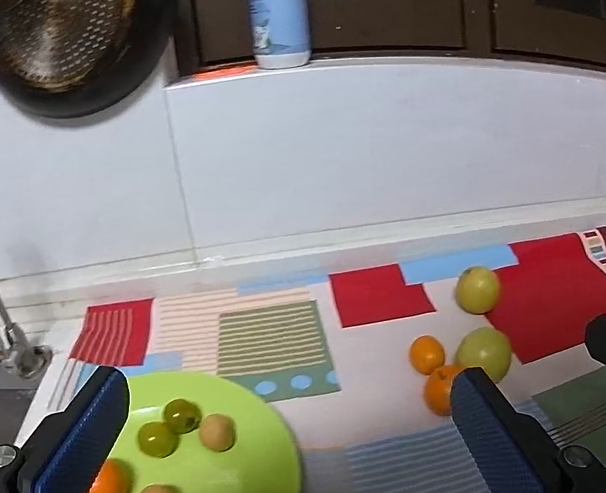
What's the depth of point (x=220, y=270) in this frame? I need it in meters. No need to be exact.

0.47 m.

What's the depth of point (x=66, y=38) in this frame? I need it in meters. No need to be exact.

0.30 m.

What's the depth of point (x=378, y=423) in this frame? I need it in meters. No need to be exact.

0.30 m.

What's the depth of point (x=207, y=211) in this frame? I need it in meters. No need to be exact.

0.45 m.

